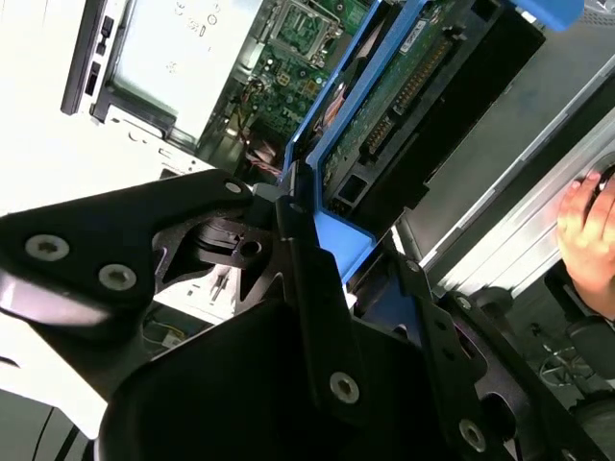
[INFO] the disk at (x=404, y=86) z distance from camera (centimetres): 11.9
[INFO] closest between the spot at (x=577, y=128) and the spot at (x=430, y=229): spot at (x=577, y=128)
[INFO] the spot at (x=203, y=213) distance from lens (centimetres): 9.8
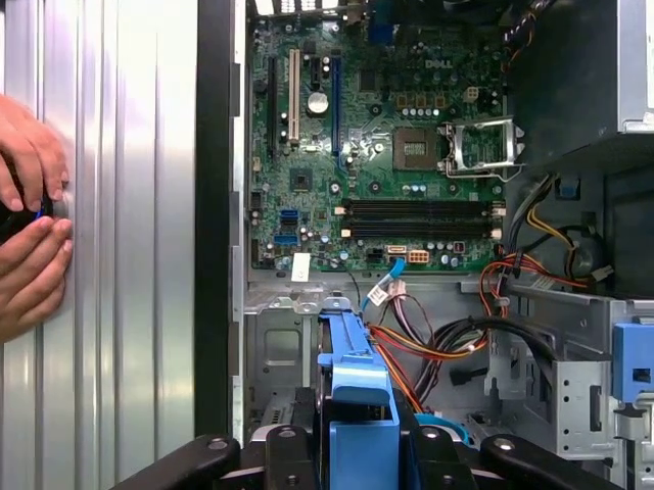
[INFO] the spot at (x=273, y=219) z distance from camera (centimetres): 38.6
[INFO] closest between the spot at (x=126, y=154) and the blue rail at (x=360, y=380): blue rail at (x=360, y=380)
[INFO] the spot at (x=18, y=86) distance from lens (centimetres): 40.0
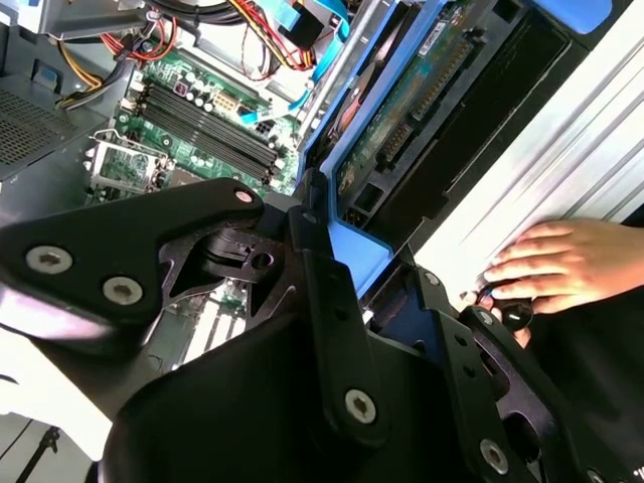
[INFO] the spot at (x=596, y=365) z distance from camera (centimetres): 49.1
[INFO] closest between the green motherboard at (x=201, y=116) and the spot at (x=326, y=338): spot at (x=326, y=338)
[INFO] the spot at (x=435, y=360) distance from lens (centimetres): 9.3
